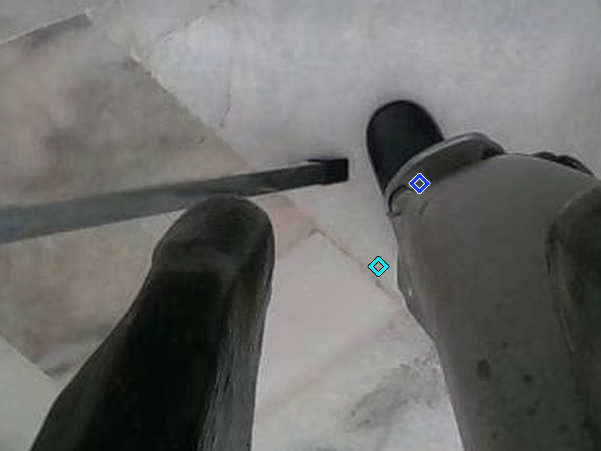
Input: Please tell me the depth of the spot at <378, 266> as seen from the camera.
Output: 614 millimetres.
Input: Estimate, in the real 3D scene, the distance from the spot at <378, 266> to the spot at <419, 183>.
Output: 326 millimetres.
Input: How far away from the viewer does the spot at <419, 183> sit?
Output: 294 millimetres.
